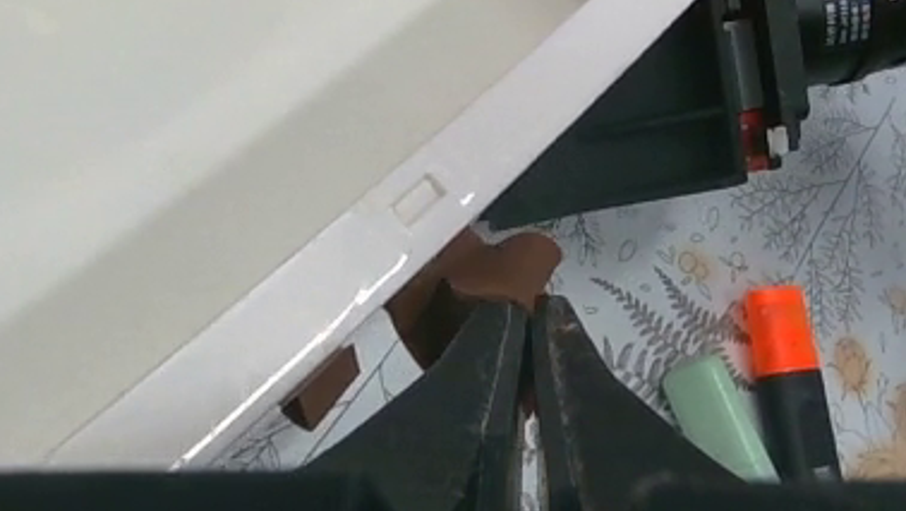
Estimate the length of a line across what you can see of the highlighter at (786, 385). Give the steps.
Real size ~ 2.7 cm
Opposite edges: (752, 392), (823, 379)
Size in pixels = sqrt((823 - 752)**2 + (392 - 379)**2) = 72 px
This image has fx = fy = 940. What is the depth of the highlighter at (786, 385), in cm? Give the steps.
Distance from the camera = focal length * real size / size in pixels = 940 * 2.7 / 72 = 35.2 cm
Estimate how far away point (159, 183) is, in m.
0.198
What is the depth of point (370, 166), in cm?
21.7
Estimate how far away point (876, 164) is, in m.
0.432
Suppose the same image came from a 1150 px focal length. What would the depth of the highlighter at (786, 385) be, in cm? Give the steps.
Distance from the camera = focal length * real size / size in pixels = 1150 * 2.7 / 72 = 43.1 cm
